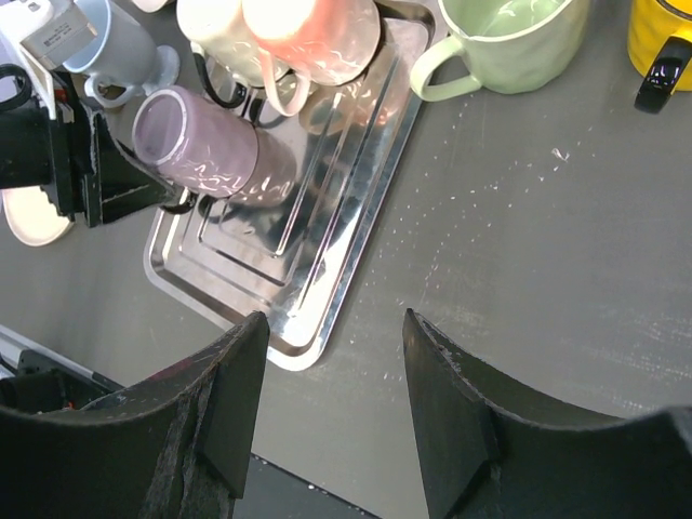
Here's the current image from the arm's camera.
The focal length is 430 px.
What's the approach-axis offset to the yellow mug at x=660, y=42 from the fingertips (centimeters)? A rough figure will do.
17 centimeters
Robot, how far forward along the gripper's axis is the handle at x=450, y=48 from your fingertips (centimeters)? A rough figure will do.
20 centimeters
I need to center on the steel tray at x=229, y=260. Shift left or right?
left
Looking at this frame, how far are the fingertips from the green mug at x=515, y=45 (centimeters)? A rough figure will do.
21 centimeters
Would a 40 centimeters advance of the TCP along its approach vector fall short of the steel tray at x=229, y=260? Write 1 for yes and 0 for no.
0
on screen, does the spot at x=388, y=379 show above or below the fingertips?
below
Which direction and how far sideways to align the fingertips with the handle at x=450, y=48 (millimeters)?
right 72 millimeters
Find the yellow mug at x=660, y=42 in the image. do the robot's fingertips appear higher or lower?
lower
